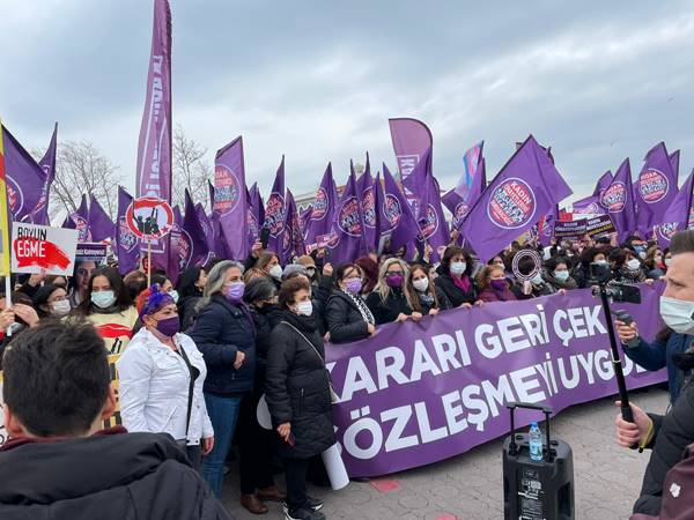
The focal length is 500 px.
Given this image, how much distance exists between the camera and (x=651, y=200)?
11195mm

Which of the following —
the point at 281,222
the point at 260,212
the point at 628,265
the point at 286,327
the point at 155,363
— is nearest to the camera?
the point at 155,363

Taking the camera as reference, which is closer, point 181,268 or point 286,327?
point 286,327

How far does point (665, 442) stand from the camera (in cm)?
173

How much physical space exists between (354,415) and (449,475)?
96 cm

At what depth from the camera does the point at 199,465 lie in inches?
132

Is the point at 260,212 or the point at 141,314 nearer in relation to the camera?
the point at 141,314

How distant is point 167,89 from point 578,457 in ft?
17.2

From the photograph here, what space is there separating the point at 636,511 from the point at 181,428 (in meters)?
2.41

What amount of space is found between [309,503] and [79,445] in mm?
3065

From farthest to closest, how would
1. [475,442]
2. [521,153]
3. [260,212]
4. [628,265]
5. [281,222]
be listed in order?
[260,212] > [281,222] > [628,265] > [521,153] > [475,442]

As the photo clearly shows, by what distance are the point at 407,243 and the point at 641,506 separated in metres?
6.73

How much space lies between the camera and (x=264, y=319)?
4316 millimetres

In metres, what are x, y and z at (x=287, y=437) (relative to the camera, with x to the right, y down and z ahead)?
(-0.43, 1.27, 3.62)

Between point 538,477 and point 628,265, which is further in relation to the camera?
point 628,265

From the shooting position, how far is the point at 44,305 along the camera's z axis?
13.5 feet

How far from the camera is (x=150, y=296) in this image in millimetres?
3107

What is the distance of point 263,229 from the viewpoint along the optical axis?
9531mm

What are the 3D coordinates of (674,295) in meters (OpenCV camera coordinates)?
(1.40, 0.15, 2.15)

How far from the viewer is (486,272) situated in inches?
240

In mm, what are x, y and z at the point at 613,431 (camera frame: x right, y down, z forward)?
(2642, 1702, 4996)

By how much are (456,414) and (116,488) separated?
390 cm

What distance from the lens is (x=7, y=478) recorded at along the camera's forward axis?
42.5 inches
